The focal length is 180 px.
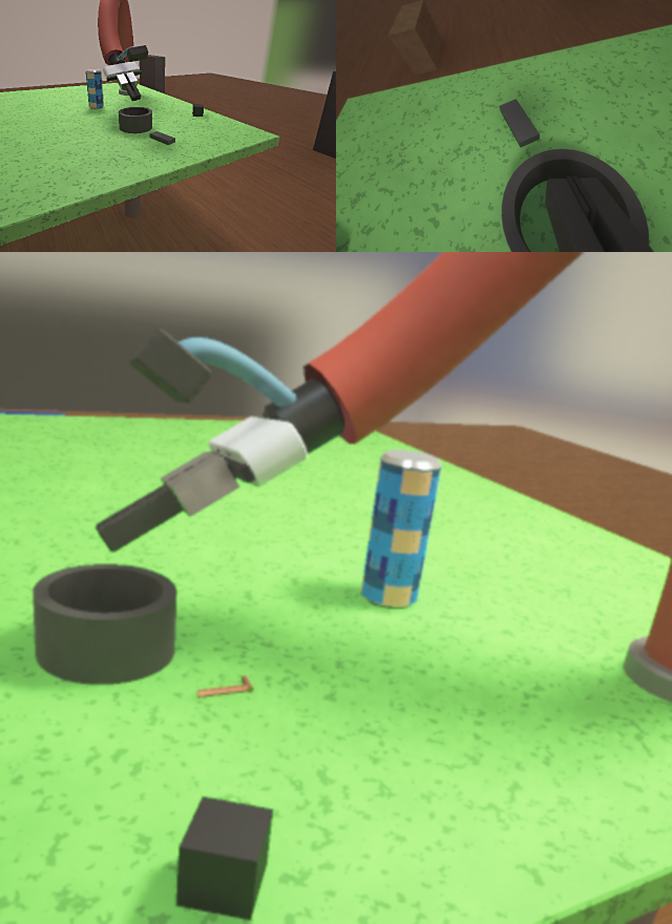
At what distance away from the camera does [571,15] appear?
170.2 centimetres

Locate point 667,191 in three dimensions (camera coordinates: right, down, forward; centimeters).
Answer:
(14.9, 6.0, 16.4)

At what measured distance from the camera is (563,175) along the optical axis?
17.5 centimetres

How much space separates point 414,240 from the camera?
6.86 inches

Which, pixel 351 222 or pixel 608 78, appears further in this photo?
pixel 608 78

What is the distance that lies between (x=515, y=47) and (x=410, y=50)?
32.79 inches

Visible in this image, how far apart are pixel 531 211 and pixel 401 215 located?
0.136m

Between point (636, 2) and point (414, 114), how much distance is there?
2229mm

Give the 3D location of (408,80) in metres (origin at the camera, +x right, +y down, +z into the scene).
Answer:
(-0.796, -0.384, 1.512)

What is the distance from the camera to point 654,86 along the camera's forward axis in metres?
0.235

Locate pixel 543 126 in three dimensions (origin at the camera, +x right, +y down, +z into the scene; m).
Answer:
(0.049, 0.001, 0.226)

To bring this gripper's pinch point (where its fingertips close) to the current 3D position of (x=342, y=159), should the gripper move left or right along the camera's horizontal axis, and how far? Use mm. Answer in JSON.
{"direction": "left", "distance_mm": 256}

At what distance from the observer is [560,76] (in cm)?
27.4

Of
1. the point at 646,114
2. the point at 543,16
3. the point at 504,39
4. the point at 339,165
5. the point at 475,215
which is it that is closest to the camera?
the point at 475,215

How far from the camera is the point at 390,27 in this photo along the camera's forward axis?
2214mm

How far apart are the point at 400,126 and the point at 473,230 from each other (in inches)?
7.19

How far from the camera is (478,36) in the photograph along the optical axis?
1751 millimetres

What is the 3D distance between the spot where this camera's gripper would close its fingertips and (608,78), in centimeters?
21.9

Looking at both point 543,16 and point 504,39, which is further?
point 543,16

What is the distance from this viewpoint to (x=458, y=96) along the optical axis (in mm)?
284

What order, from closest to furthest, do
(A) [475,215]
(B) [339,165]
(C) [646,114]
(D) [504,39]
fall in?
(A) [475,215] → (C) [646,114] → (B) [339,165] → (D) [504,39]

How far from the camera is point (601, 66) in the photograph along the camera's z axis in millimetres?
273

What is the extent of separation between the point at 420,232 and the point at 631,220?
18.1 cm

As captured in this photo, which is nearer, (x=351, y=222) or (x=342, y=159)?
(x=351, y=222)

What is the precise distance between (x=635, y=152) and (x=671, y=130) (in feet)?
0.168

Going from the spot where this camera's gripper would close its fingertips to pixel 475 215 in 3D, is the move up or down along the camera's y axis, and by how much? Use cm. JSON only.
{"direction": "down", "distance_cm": 5.4}

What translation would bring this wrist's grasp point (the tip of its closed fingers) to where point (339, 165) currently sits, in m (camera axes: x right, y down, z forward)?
(-0.256, 0.018, 0.144)
